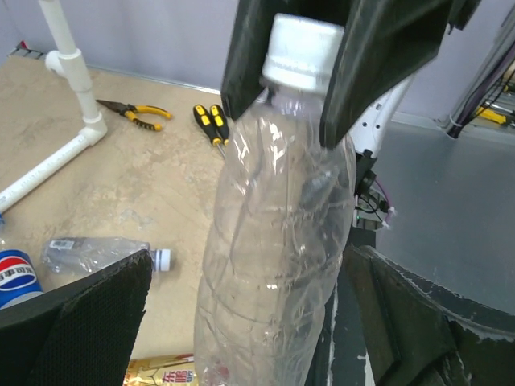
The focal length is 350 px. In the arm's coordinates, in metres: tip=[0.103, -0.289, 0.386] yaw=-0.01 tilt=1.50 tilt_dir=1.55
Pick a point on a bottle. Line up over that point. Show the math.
Bottle: at (285, 199)
Going straight down, the gripper lands at: (256, 252)
Gap right in the image: about 0.009 m
Gap up in the image: about 0.001 m
Image right, in the arm's axes = (cos(yaw), sin(yaw)) = (cos(-0.01), sin(-0.01)) = (1.000, -0.010)
Image up, in the arm's axes = (-sin(yaw), cos(yaw)) = (0.010, 1.000)
Move = gap right * image right + gap up * image up = 0.009 * (1.000, -0.010) + 0.001 * (0.010, 1.000) = (0.009, 0.001) m
Target = tip + move = (0.103, -0.289) + (0.009, 0.001) = (0.112, -0.288) m
Length of the move = sqrt(0.009^2 + 0.001^2) = 0.009 m
Already lined up (within 0.02 m)? 0.009 < 0.02, so yes
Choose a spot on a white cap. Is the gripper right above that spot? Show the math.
White cap: at (306, 39)
Going straight down, the gripper lands at: (256, 252)
Gap right in the image: about 0.012 m
Gap up in the image: about 0.032 m
Image right, in the arm's axes = (cos(yaw), sin(yaw)) = (cos(-0.01), sin(-0.01)) = (1.000, -0.010)
Image up, in the arm's axes = (-sin(yaw), cos(yaw)) = (0.010, 1.000)
Move = gap right * image right + gap up * image up = 0.012 * (1.000, -0.010) + 0.032 * (0.010, 1.000) = (0.012, 0.032) m
Target = tip + move = (0.103, -0.289) + (0.012, 0.032) = (0.115, -0.257) m
Length of the move = sqrt(0.012^2 + 0.032^2) = 0.034 m
Lined up (within 0.02 m)? 0.034 >= 0.02, so no
